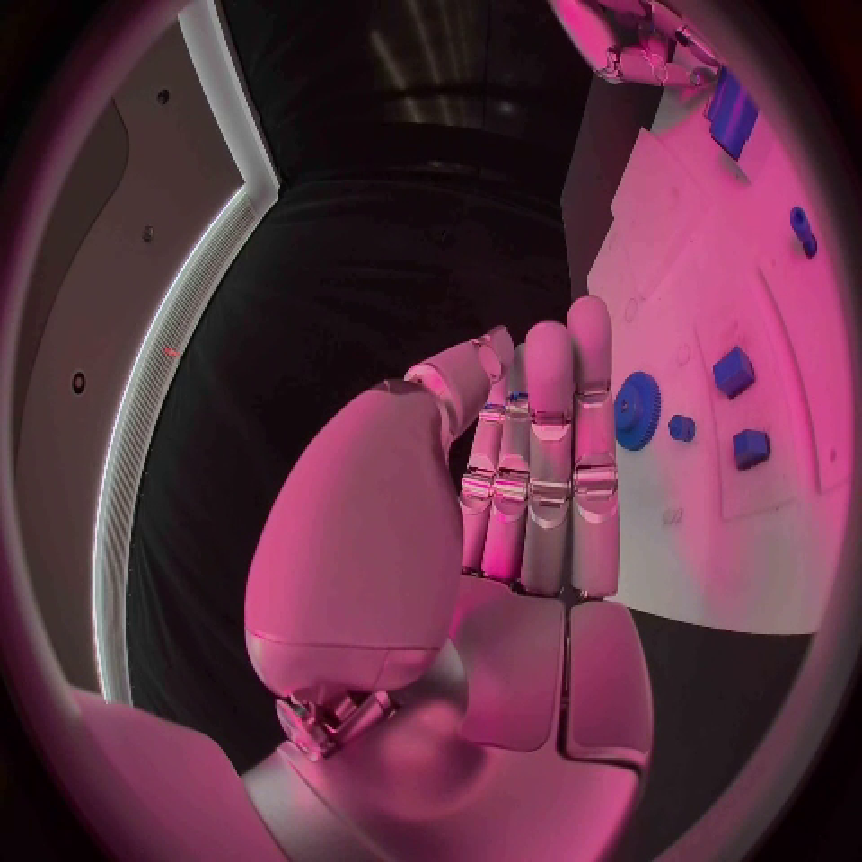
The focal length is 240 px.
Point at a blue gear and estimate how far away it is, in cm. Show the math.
Location: (636, 412)
Endpoints: (637, 372), (637, 449)
Span in pixels = 449 - 372 = 77 px
Actual span ≈ 5.8 cm
Depth = focal length × actual span / span in pixels = 240 × 5.8 / 77 = 18.1 cm
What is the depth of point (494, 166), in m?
0.992
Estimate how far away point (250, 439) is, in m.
0.650
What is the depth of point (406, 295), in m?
0.762
